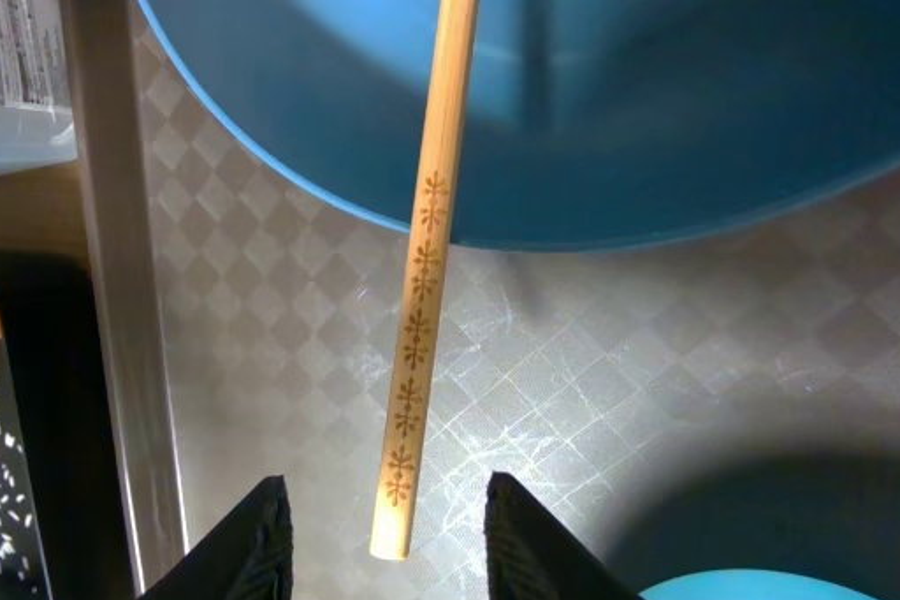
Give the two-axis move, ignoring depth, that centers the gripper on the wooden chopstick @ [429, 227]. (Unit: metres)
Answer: Needs 0.010 m to the right and 0.041 m up to point at the wooden chopstick @ [429, 227].
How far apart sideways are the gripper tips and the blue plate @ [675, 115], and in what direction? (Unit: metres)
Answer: 0.066 m to the right, roughly.
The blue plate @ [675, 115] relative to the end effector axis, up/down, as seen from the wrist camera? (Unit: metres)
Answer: Looks like 0.059 m up.
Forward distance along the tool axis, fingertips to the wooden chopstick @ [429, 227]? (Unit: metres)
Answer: The wooden chopstick @ [429, 227] is 0.032 m ahead.
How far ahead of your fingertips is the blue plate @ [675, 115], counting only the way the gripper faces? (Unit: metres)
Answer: 0.061 m more.
